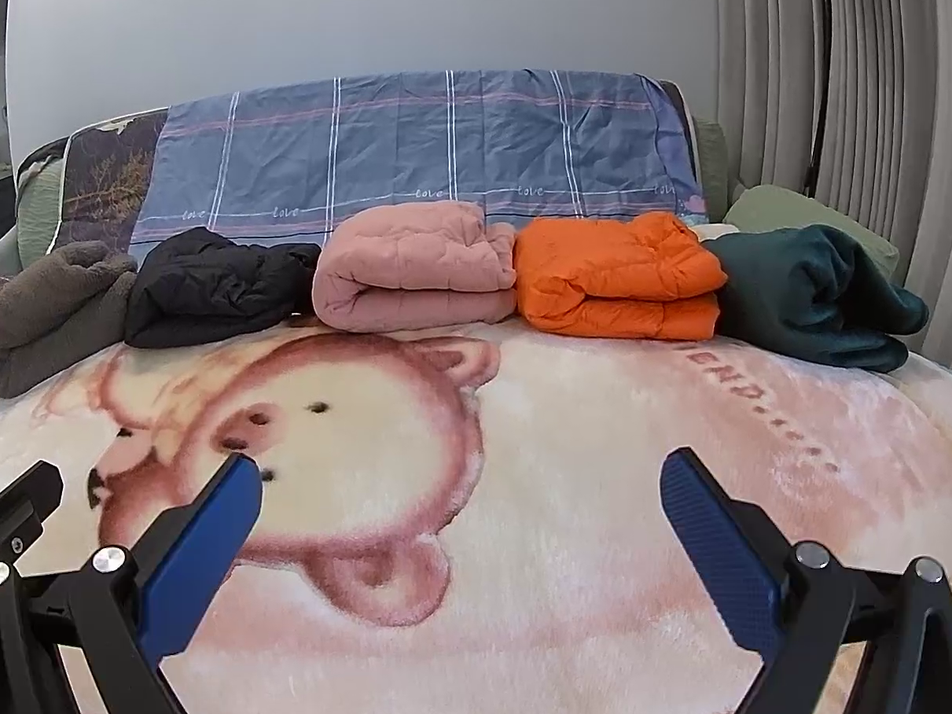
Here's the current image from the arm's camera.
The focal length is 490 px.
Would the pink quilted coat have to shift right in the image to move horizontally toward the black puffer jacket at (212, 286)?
No.
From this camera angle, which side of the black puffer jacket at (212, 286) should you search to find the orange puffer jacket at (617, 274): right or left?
Right.
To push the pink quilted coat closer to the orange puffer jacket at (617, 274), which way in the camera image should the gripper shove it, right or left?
Right.
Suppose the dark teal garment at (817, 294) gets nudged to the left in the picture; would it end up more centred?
Yes.
